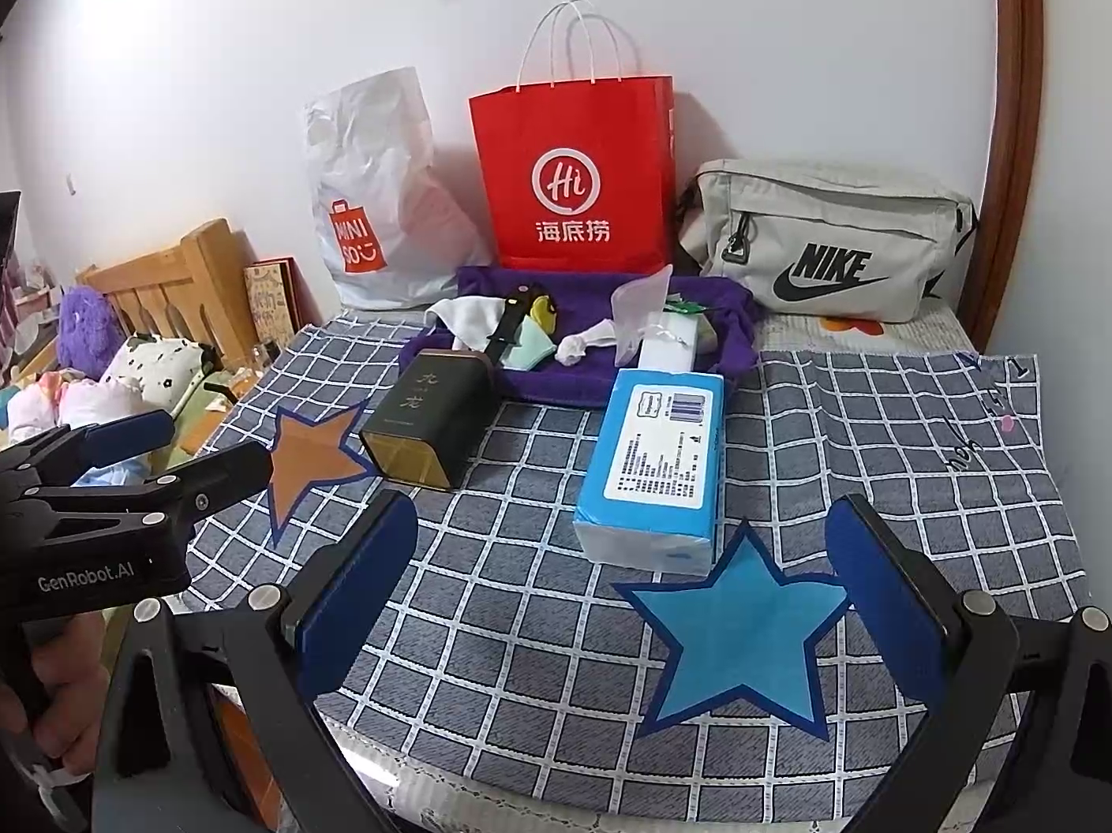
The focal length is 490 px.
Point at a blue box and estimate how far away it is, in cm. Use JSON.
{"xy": [649, 501], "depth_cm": 30.1}
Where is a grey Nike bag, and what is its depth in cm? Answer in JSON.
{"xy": [842, 240], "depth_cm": 50.9}
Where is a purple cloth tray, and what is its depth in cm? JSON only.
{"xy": [583, 298], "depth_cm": 60.9}
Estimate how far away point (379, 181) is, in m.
0.504
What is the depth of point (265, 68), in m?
0.598
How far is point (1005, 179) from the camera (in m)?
0.500
